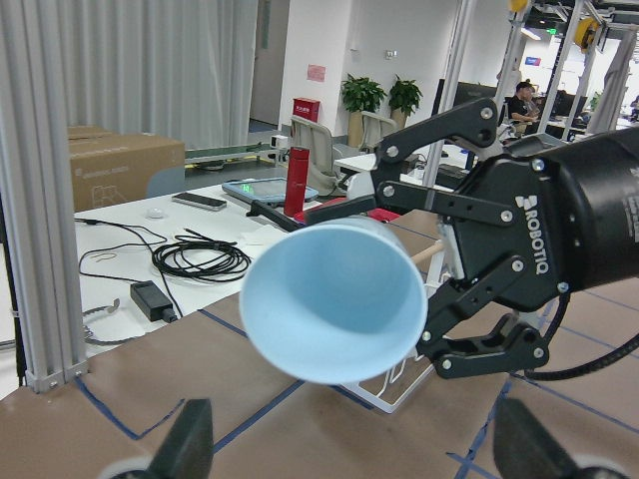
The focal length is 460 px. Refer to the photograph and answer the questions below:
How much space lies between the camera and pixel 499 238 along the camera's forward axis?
0.870ft

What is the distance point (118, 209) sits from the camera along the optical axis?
4.453ft

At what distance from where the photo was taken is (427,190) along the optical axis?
0.265m

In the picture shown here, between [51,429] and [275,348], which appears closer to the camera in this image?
[275,348]

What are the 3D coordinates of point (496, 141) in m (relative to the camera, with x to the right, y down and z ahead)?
(0.098, -0.056, 0.259)

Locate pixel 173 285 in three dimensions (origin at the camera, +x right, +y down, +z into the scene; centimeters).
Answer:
(-32.2, 9.6, 100.4)

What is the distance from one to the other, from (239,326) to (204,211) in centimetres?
75.1

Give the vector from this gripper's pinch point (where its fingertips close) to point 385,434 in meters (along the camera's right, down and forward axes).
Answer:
(0.070, 0.191, 0.436)

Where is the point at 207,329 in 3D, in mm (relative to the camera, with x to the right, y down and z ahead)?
(-185, 142, 746)

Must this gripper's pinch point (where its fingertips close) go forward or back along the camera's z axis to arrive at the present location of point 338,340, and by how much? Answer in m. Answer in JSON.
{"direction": "forward", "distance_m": 0.095}

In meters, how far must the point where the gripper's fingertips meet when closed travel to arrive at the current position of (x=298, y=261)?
0.113

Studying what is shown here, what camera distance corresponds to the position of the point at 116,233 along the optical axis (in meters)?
1.207

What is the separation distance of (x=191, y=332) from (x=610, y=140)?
0.635m

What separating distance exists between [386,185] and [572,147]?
102mm

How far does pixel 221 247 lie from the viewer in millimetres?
1187

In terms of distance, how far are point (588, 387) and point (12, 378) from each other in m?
0.898

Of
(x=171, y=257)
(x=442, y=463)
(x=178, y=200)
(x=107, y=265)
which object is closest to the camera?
(x=442, y=463)

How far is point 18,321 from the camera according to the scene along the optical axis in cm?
54.6

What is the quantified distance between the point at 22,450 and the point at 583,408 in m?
0.750

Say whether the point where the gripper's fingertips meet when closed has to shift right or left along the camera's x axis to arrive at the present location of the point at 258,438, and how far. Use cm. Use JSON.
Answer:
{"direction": "left", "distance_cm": 8.9}

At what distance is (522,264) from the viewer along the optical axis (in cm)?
26.5

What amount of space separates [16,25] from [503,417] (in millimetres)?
501

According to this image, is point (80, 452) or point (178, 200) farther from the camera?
point (178, 200)

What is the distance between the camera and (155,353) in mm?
673

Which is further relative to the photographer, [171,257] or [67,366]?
[171,257]

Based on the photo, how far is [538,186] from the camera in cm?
25.6

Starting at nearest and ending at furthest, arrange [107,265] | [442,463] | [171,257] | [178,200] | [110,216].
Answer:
[442,463], [107,265], [171,257], [110,216], [178,200]
